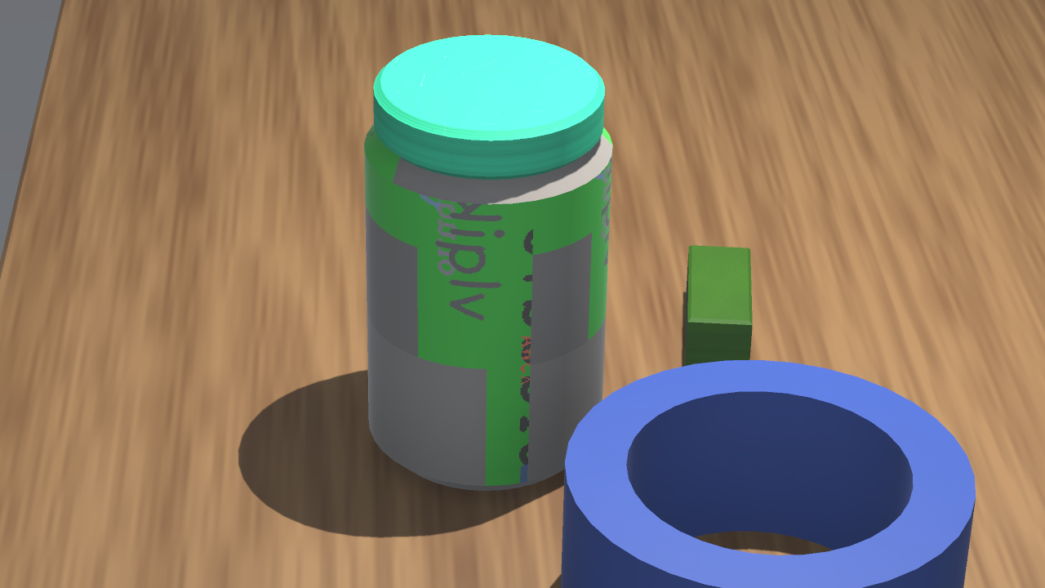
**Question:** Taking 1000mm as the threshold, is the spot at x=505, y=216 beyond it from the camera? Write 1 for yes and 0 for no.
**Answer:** 0

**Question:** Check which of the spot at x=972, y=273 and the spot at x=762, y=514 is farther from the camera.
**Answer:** spot at x=972, y=273

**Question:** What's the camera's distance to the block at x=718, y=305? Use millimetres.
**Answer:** 796

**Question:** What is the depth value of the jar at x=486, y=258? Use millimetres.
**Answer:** 694

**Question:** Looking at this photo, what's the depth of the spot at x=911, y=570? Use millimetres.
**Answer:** 633

